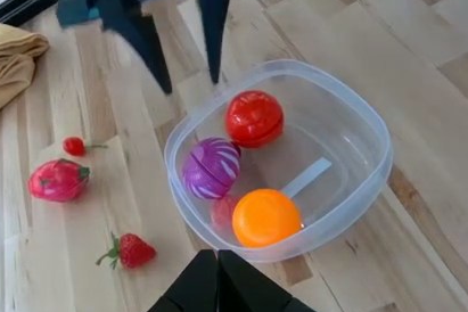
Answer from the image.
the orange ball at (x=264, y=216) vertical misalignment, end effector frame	down 4.7 cm
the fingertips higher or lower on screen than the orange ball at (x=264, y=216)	lower
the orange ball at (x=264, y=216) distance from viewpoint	27.5 cm
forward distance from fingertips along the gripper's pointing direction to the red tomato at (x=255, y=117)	22.8 cm
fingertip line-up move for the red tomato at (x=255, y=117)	right 4.7 cm, up 1.7 cm
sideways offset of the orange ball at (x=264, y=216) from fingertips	right 4.6 cm
